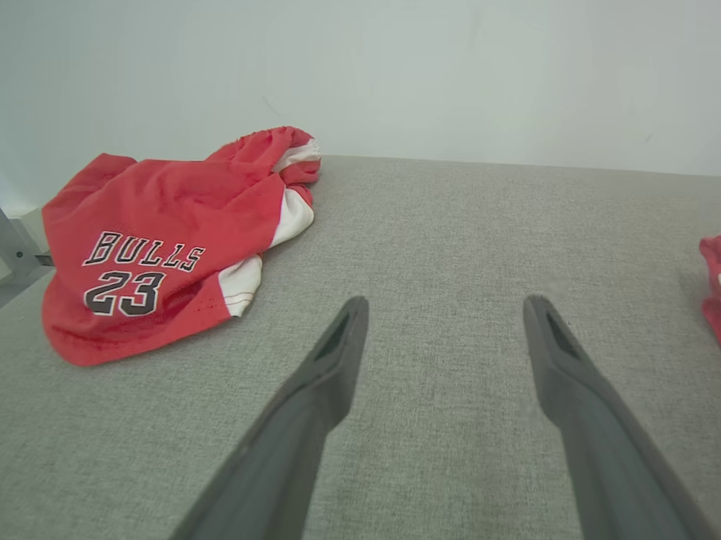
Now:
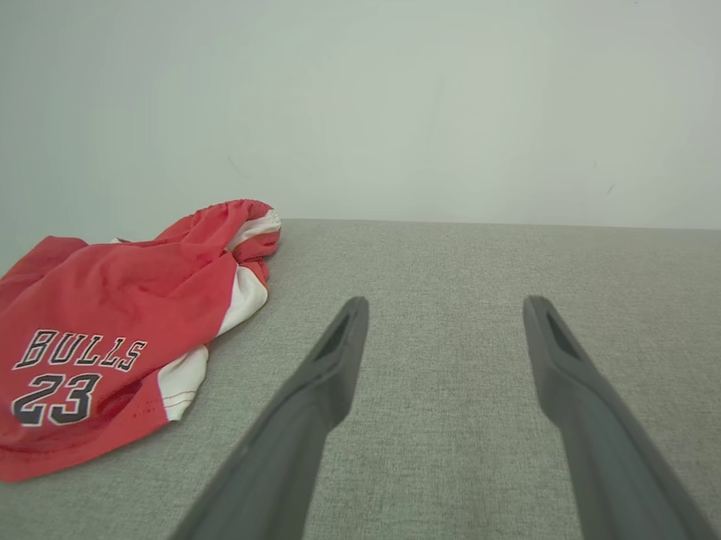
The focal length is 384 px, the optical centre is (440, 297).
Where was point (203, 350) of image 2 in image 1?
[257, 259]
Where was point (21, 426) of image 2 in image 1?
[94, 315]
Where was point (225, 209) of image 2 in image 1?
[269, 135]
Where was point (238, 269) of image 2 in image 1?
[285, 190]
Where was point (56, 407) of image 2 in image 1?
[126, 299]
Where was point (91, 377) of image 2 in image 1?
[156, 275]
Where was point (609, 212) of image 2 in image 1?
[649, 161]
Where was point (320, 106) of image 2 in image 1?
[357, 40]
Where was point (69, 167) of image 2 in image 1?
[107, 103]
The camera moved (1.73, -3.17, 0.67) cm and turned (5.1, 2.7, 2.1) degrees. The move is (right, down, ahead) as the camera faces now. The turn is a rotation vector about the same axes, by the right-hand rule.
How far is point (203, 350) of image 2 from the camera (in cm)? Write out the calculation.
In image 1: (257, 259)
Lens distortion: small
Corrected for the turn = (257, 259) rotated by (-5.1, -2.7, -2.1) degrees = (234, 300)
Shift in y = 300 - 350 = -50 px
Pixels from centre = 300 - 297 = 3 px
Depth = (focal length * move down - pixels from centre * move ahead) / shift = (384 * (-3.17) - 3 * 0.67) / (-50) = (-1217.28 - 2.01) / (-50) = -1219.29 / (-50) = 24.4 cm
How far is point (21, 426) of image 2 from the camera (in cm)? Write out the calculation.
In image 1: (94, 315)
Lens distortion: too large to triangulate
Estimated depth ~ 18.2 cm
